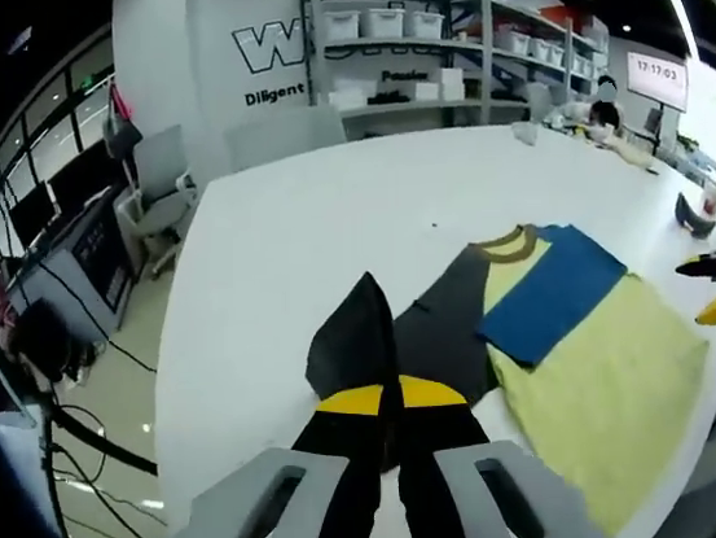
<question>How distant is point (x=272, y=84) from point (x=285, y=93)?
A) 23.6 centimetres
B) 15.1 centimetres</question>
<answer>B</answer>
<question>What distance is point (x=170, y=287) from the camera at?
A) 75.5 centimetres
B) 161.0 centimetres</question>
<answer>B</answer>
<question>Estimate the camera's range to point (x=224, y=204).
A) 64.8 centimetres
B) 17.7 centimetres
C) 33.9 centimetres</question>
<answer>A</answer>
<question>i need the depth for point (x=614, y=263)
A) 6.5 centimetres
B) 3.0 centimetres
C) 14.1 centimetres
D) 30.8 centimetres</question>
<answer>D</answer>
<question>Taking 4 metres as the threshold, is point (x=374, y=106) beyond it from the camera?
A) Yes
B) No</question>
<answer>B</answer>
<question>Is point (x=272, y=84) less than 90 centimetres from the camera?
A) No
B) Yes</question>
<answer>A</answer>
